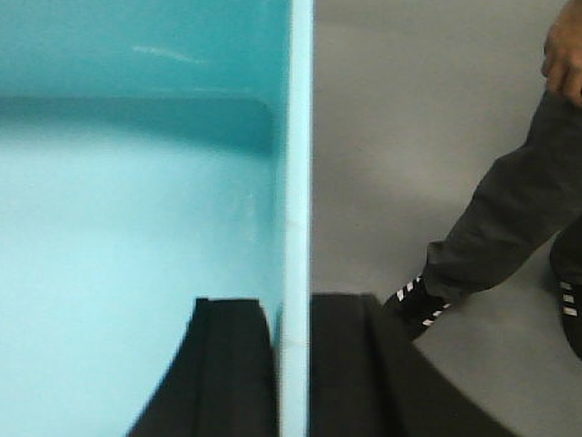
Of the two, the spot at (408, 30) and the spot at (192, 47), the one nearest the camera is the spot at (192, 47).
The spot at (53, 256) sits 232 millimeters from the camera.
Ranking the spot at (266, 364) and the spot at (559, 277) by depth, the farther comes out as the spot at (559, 277).
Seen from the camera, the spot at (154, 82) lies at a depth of 265 millimeters.
